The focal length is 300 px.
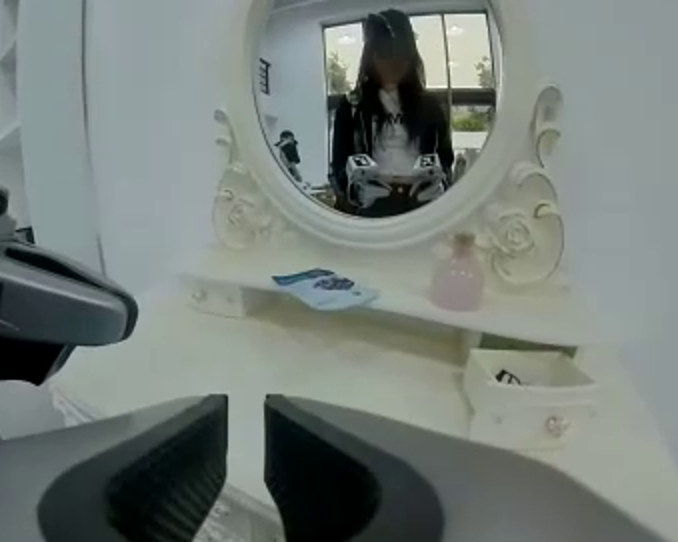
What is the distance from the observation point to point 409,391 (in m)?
0.407

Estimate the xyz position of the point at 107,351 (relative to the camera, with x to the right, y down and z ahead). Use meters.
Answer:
(-0.366, 0.142, 0.389)

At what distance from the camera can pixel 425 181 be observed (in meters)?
0.510

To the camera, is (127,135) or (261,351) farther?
(127,135)

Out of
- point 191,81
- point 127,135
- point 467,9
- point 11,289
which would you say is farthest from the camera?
point 127,135

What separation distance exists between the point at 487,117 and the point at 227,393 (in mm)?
561

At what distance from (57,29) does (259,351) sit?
47.92 inches

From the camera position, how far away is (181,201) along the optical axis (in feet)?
2.245

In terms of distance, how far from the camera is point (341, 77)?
0.488 metres

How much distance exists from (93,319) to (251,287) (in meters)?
0.391

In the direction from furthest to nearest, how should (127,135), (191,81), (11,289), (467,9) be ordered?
(127,135), (191,81), (467,9), (11,289)

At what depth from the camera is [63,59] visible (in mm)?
581

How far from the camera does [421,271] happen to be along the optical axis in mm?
528

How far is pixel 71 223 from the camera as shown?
75.3 centimetres

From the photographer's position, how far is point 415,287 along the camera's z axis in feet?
1.667

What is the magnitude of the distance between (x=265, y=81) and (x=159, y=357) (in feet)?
1.806

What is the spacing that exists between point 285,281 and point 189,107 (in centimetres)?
48.6

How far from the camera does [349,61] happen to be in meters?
0.475

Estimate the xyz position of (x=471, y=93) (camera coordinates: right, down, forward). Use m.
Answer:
(0.226, -0.275, 0.446)

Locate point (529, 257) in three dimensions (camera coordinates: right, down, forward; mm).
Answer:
(302, -18, 471)

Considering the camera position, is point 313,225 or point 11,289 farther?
point 313,225

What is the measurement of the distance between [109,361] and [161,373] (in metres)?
0.096
